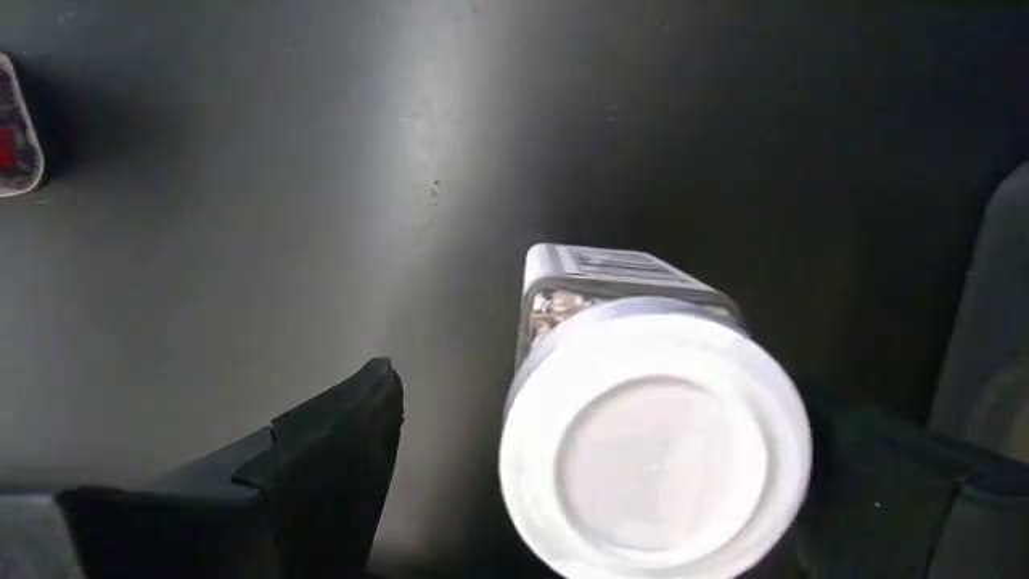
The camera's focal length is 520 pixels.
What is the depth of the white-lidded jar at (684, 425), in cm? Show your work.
True size ≈ 4.3 cm
Edges: (509, 403), (809, 441)
Apparent size = √((809 - 509)² + (441 - 403)²) = 302 px
Depth = focal length · true size / apparent size = 520 · 4.3 / 302 = 7.4 cm
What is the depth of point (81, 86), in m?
0.170
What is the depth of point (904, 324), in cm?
17.8
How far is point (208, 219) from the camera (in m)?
0.176
